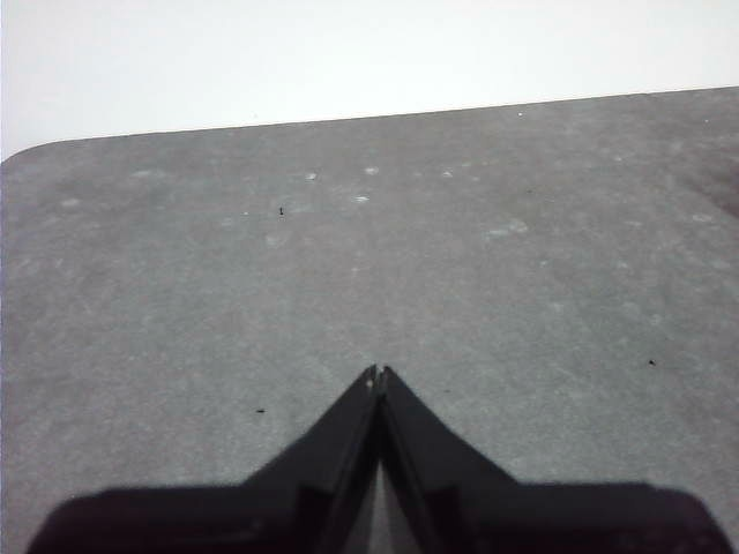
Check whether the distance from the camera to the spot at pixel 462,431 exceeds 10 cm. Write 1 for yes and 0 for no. 1
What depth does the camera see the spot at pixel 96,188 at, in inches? The camera is 21.3 in from the spot at pixel 96,188.
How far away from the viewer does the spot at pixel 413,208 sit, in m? Approximately 0.472 m.
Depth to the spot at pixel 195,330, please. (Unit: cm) 33.7 cm or so.
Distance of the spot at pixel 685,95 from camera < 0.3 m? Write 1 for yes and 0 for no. 0
